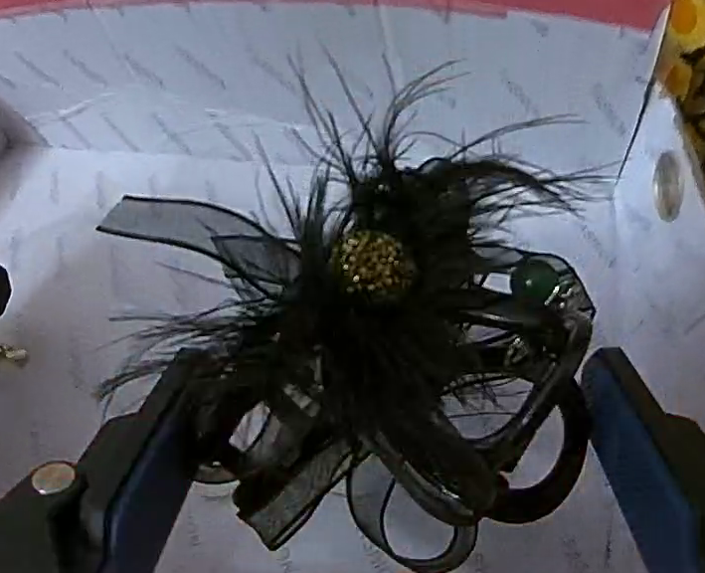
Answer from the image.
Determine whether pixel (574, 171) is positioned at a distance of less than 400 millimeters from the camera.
yep

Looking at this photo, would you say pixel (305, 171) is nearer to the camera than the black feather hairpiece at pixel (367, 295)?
nope

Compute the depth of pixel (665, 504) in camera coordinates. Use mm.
roughly 70 millimeters

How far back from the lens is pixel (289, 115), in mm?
roughly 203 millimeters

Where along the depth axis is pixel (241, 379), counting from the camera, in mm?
roughly 101 millimeters

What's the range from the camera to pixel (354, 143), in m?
roughly 0.205 meters

